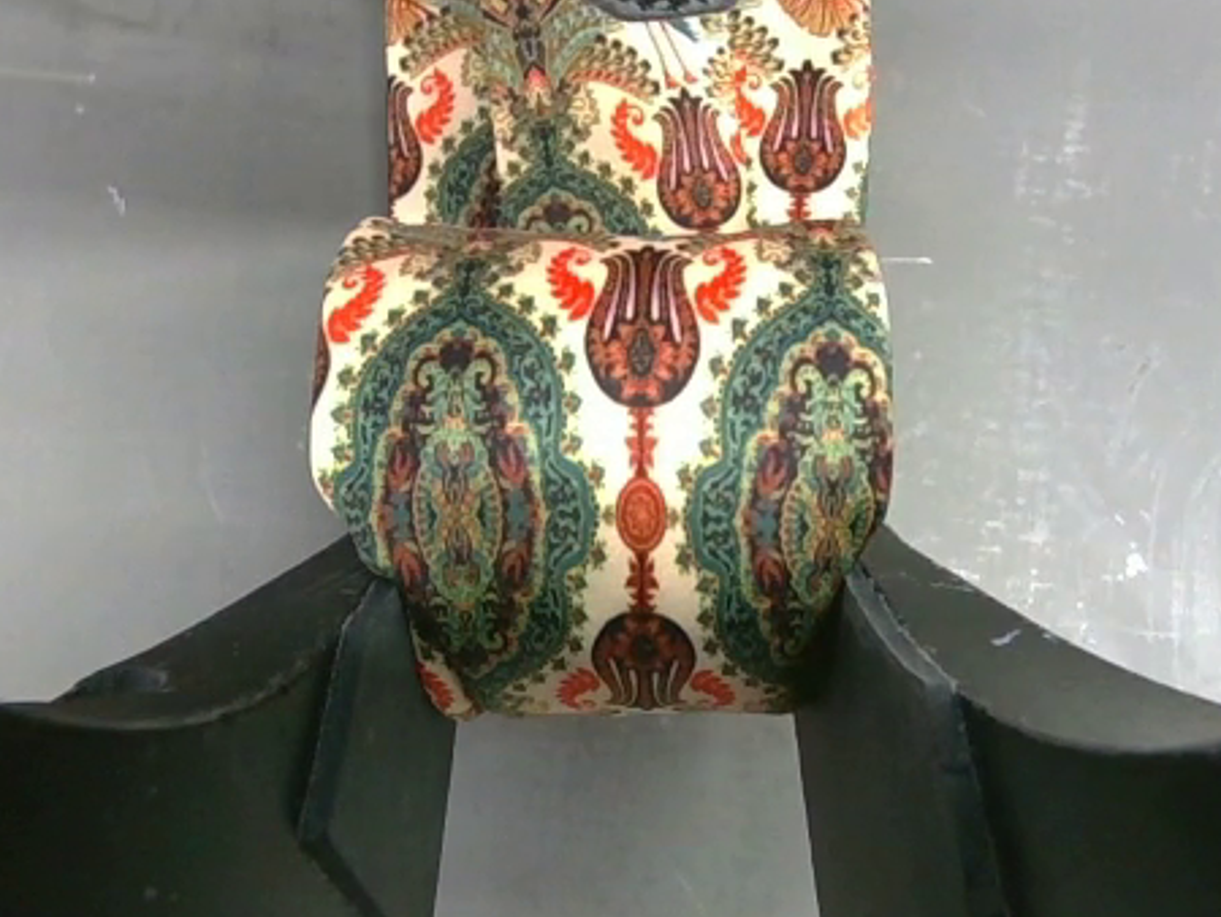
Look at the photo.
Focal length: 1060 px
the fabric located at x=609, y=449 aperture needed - 6 cm
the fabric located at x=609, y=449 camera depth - 11 cm
